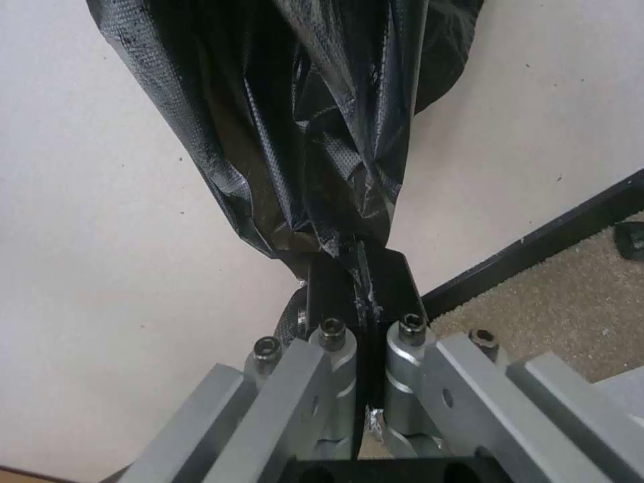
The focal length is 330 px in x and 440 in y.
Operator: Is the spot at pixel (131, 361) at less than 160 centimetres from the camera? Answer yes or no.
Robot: Yes.
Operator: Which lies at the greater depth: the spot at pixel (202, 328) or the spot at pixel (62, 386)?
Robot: The farther one is the spot at pixel (62, 386).
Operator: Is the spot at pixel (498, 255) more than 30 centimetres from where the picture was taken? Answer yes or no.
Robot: Yes.
